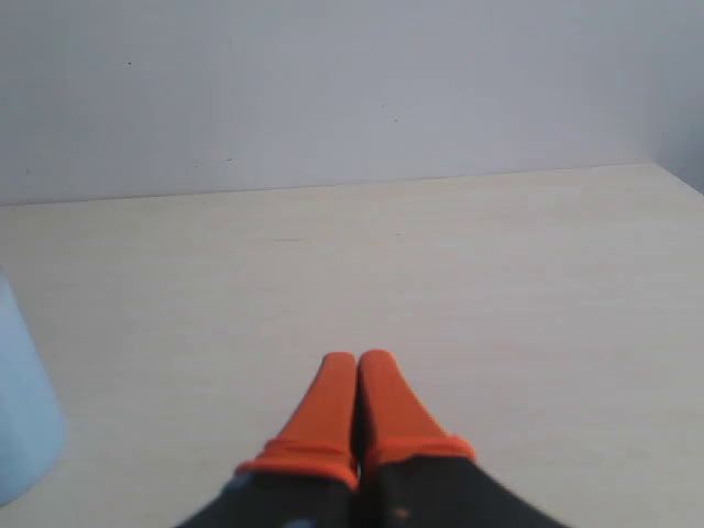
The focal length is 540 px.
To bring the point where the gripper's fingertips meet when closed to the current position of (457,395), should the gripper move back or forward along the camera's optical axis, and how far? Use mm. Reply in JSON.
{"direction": "forward", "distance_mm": 257}

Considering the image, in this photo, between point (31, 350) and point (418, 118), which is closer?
point (31, 350)

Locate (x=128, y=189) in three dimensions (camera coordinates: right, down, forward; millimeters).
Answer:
(-281, -69, 687)

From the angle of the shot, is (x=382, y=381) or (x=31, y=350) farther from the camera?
(x=31, y=350)

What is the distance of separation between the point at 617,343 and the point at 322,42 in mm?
425

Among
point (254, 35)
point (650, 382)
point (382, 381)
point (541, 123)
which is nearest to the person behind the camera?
point (382, 381)

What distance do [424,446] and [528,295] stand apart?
1.379 ft

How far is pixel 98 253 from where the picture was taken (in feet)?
1.869

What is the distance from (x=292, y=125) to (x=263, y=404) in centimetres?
37.6

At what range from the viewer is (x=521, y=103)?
0.648 m

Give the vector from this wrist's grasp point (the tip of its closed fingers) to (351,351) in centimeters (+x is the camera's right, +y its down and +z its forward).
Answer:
(-0.1, 4.9, 30.1)

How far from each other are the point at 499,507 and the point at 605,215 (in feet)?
1.950

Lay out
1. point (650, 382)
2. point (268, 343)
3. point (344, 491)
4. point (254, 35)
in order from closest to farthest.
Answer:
point (344, 491)
point (650, 382)
point (268, 343)
point (254, 35)

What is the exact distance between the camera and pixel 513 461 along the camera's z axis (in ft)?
1.083

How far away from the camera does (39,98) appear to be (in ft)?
2.060

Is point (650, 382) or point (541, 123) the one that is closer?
point (650, 382)

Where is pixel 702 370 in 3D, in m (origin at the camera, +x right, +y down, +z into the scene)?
(0.250, 0.089, 0.389)

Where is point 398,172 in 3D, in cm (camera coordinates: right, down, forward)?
(6.1, -9.2, 68.8)

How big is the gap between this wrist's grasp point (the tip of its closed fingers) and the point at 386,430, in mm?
37

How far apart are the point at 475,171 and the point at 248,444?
18.39 inches

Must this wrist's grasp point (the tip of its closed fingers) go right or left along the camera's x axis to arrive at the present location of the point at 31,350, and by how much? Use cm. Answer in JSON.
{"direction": "left", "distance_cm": 18.9}

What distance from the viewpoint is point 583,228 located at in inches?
22.46

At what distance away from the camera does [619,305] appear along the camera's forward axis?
17.95 inches

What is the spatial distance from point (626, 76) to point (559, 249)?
250mm

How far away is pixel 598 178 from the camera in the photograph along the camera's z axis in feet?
2.223

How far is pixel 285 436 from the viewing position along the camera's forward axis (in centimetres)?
8.3

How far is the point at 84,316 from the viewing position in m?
0.477
